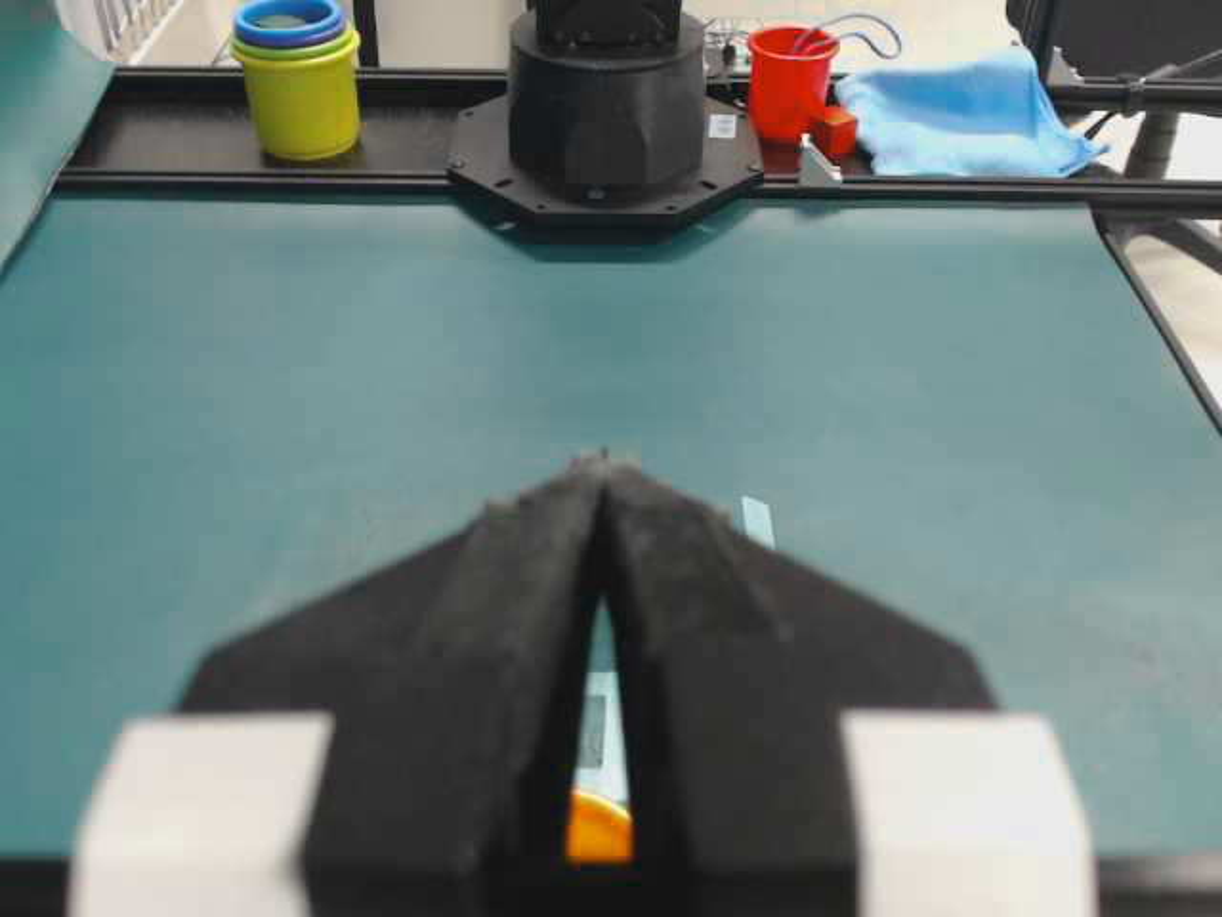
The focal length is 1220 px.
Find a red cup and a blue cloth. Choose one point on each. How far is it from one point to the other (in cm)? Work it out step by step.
Red cup: pixel (787, 81), depth ≈ 94.8 cm
Blue cloth: pixel (955, 113), depth ≈ 100.9 cm
Gap in the image plane ≈ 15.0 cm
Depth gap = 100.9 − 94.8 = 6.1 cm
Distance = √(gap in the image plane² + depth gap²) = √(15.0² + 6.1²) = 16.2 cm
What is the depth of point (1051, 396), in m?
0.68
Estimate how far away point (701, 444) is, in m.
0.62
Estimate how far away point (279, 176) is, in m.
0.91
